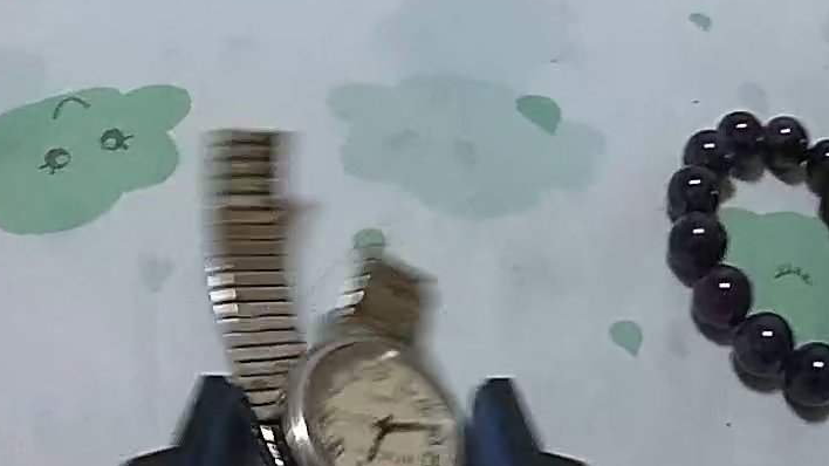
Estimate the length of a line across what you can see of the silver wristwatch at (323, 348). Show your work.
Physical span ≈ 3.6 cm
Endpoints: (234, 373), (421, 321)
Span in pixels = √((421 - 234)² + (373 - 321)²) = 194 px
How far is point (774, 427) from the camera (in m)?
0.12
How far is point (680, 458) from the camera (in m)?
0.12
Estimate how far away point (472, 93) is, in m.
0.18
